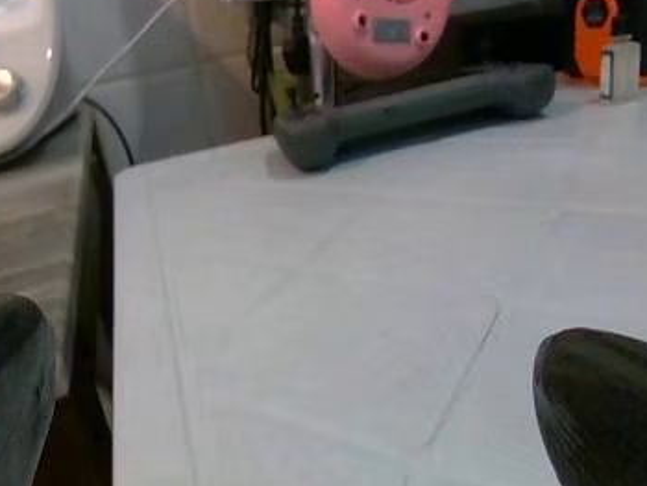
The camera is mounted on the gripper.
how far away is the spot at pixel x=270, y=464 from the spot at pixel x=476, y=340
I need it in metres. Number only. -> 0.101
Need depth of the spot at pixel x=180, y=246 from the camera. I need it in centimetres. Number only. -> 44.5
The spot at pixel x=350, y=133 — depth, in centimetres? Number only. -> 54.0
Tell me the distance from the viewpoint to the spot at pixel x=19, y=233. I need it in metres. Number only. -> 0.496
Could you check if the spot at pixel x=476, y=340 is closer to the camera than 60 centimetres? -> yep
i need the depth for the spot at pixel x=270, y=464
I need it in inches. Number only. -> 9.6
